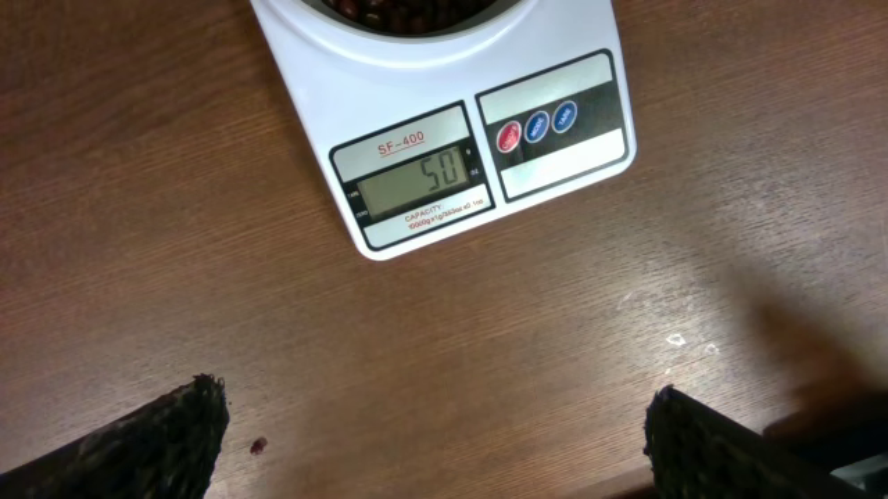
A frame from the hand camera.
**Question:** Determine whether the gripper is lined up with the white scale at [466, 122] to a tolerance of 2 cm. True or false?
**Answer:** False.

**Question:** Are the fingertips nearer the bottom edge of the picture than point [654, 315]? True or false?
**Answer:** True.

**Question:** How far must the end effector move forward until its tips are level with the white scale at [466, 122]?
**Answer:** 15 cm.

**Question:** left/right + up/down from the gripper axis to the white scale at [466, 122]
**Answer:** Right by 1 cm, up by 3 cm.

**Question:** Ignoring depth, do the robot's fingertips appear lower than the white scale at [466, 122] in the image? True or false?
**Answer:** True.

